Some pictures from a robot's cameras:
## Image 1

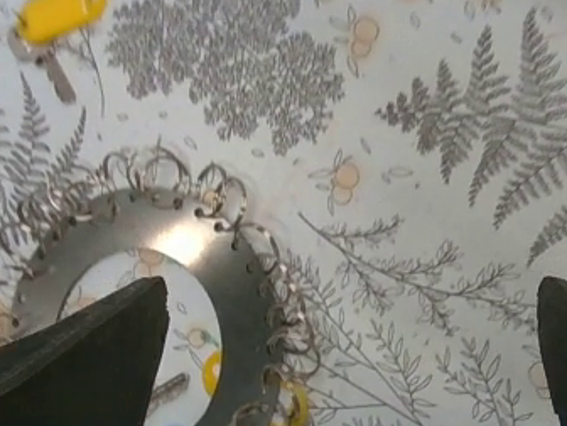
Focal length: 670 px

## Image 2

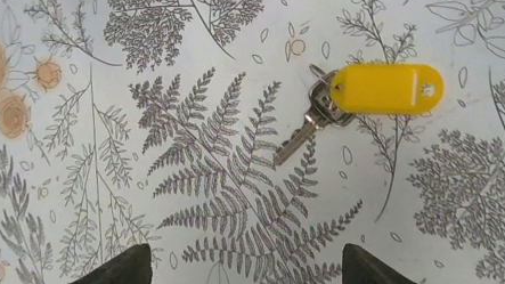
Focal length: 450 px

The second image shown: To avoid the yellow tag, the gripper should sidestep left.
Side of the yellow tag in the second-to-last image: left.
